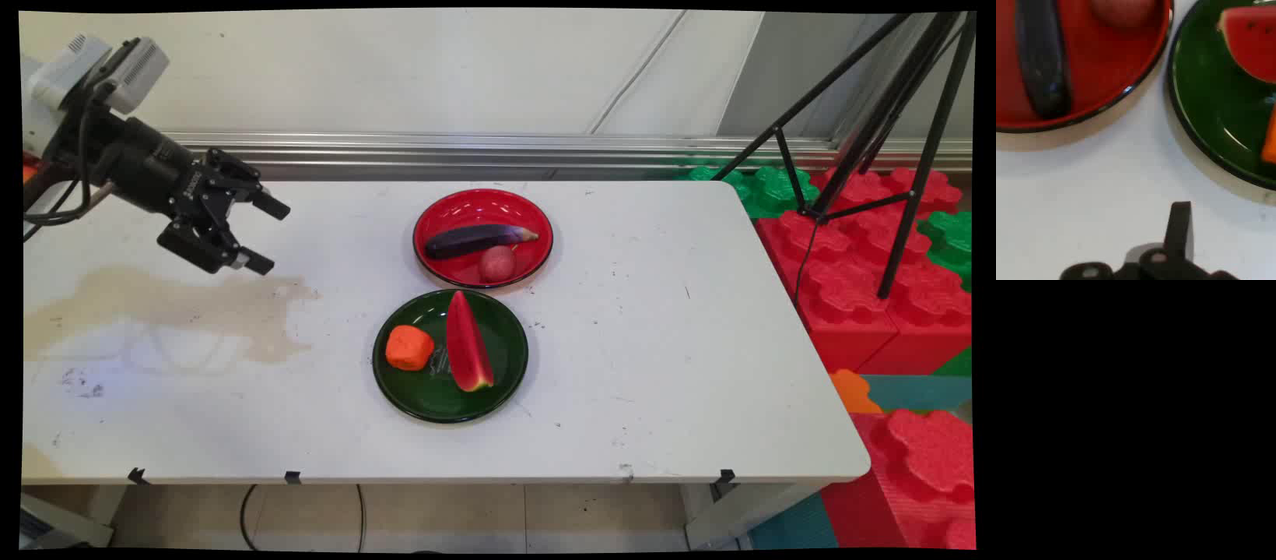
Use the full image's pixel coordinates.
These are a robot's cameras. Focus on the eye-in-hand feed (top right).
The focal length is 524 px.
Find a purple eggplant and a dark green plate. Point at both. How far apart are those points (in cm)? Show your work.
Purple eggplant: pixel (1040, 46), depth: about 44.4 cm
Dark green plate: pixel (1211, 98), depth: about 46.0 cm
Gap across the image: about 14.9 cm
Depth gap = 46.0 - 44.4 = 1.6 cm
Straight-line distance = sqrt(gap across the image^2 + depth gap^2) = sqrt(14.9^2 + 1.6^2) = 15.0 cm
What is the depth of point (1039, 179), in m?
0.44
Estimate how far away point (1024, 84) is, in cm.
44.1
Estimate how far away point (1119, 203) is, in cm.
43.0
